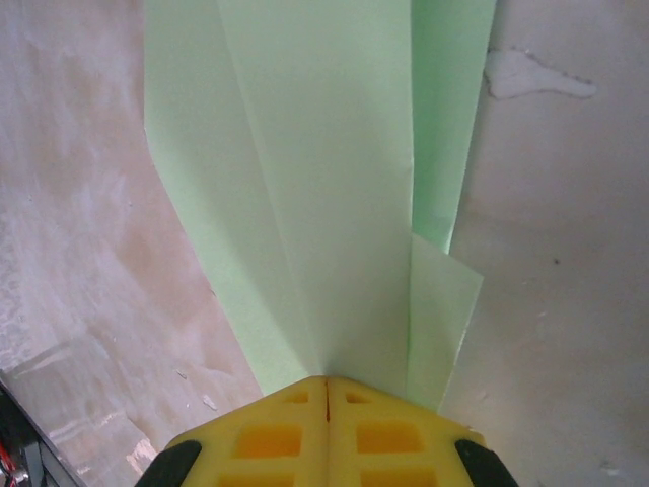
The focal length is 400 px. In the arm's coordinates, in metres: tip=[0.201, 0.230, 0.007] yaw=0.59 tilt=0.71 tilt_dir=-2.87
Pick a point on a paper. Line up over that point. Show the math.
Paper: at (325, 203)
Spot straight below the gripper: (331, 395)
Gap right in the picture ≈ 0.000 m
Gap up in the picture ≈ 0.046 m
Picture right, in the arm's axes = (cos(yaw), sin(yaw)) = (cos(0.59), sin(0.59)) = (0.831, 0.556)
Picture up, in the arm's axes = (-sin(yaw), cos(yaw)) = (-0.556, 0.831)
Move = gap right · picture right + gap up · picture up = 0.000 · (0.831, 0.556) + 0.046 · (-0.556, 0.831) = (-0.026, 0.038) m
Target = tip + move = (0.201, 0.230) + (-0.026, 0.038) = (0.175, 0.268) m
Distance to move = √((-0.026)² + 0.038²) = 0.046 m
Already lined up (within 0.02 m)? 0.046 ≥ 0.02, so no
